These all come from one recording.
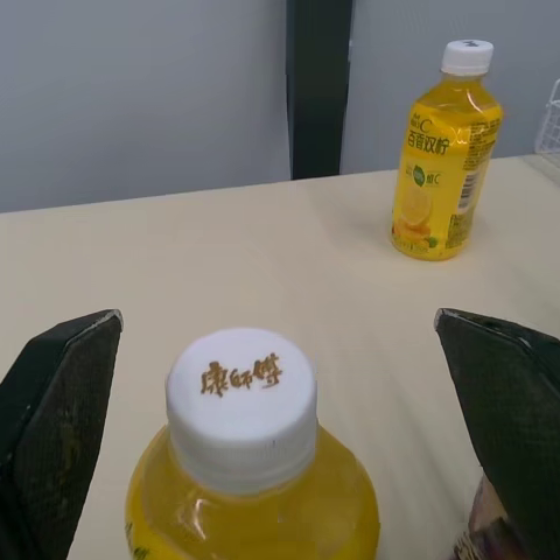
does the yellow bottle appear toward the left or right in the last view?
right
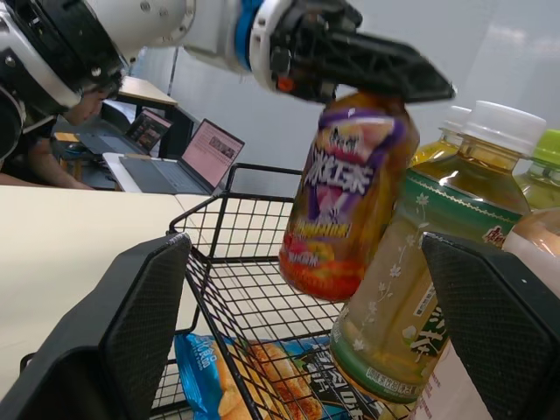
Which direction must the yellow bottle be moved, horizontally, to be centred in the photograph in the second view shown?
left
